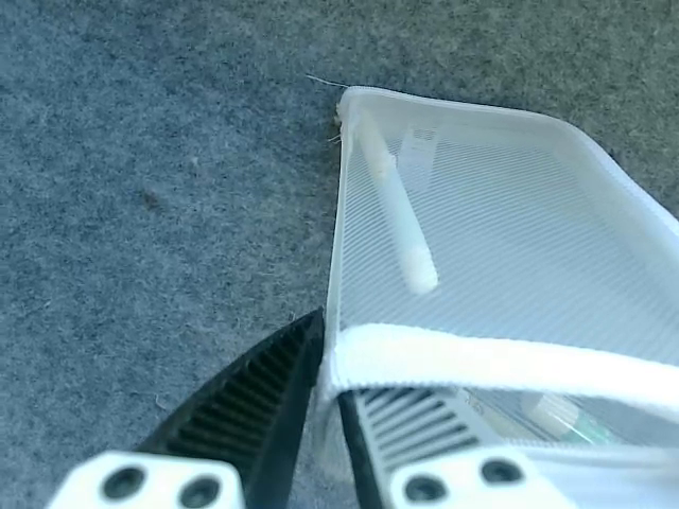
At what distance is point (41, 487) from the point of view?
238 millimetres

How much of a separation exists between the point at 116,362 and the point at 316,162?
0.491ft

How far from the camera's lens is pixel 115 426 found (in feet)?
0.801

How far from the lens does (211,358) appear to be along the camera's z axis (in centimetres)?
25.2

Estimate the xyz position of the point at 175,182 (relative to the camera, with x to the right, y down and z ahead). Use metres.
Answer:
(-0.090, -0.037, 0.260)

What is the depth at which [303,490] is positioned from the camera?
0.250 m

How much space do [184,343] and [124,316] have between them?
3.4 centimetres

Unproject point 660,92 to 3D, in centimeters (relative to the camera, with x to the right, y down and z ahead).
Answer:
(19.6, -9.7, 29.4)

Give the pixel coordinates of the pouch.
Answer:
[499,256]

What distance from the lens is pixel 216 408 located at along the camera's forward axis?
0.093 meters

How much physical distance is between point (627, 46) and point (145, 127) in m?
0.292

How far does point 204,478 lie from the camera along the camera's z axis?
0.238 feet

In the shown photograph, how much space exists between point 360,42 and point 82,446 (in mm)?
265

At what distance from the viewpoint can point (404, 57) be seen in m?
0.282

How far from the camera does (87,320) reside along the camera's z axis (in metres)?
0.248
